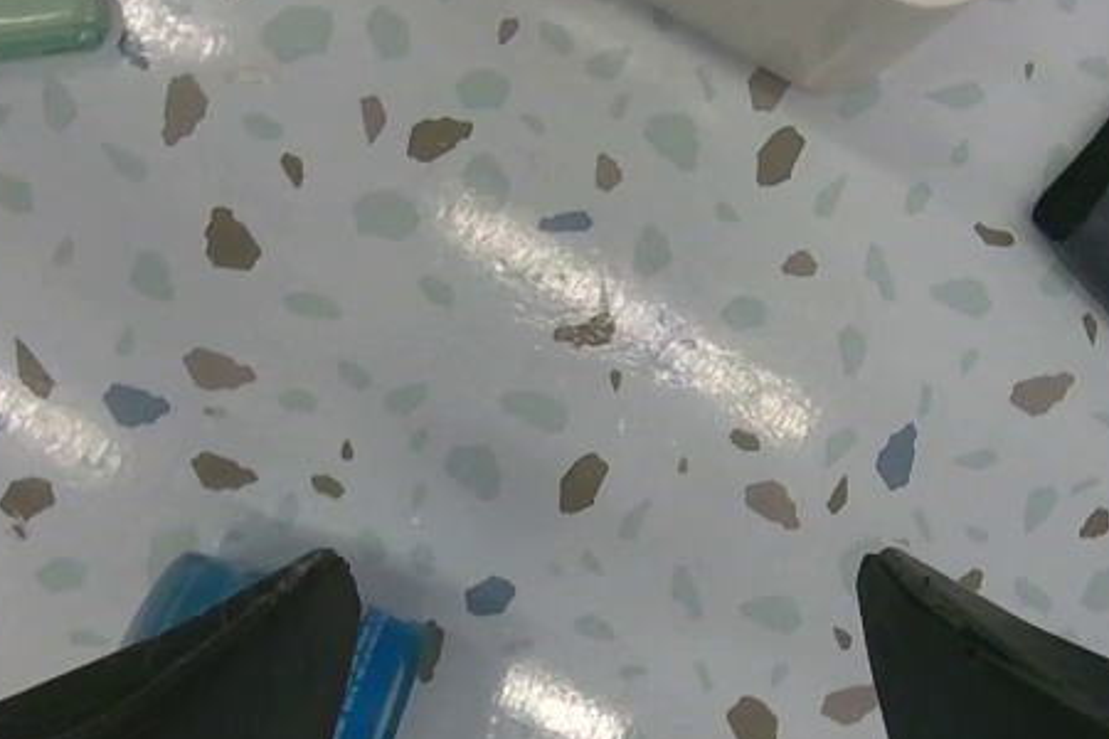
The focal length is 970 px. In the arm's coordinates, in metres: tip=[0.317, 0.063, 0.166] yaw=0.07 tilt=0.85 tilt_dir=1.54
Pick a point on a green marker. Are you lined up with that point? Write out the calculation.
Green marker: pixel (33, 1)
Going straight down, the gripper lands at: (555, 493)
Offset right in the image: about -0.146 m
Offset up in the image: about 0.140 m
Image right, in the arm's axes = (cos(yaw), sin(yaw)) = (cos(0.07), sin(0.07)) = (0.998, 0.070)
Image up, in the arm's axes = (-sin(yaw), cos(yaw)) = (-0.070, 0.998)
Move = offset right * image right + offset up * image up = -0.146 * (0.998, 0.070) + 0.140 * (-0.070, 0.998) = (-0.156, 0.130) m
New position = tip + move = (0.317, 0.063) + (-0.156, 0.130) = (0.161, 0.193) m
Distance to move = sqrt((-0.156)^2 + 0.130^2) = 0.203 m
Lined up (within 0.02 m)? 0.203 >= 0.02, so no
